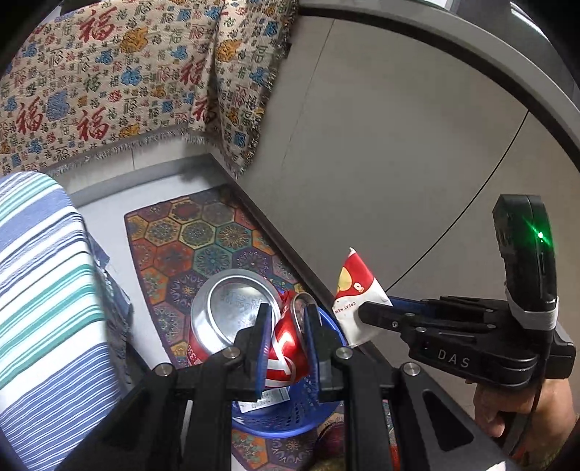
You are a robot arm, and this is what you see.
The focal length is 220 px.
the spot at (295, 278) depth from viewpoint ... 28 inches
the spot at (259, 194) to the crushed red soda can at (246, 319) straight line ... 25 inches
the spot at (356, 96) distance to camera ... 13 inches
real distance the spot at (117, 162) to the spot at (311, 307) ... 35 inches
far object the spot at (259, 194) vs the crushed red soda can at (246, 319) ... the spot at (259, 194)
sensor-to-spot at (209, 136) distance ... 27 inches
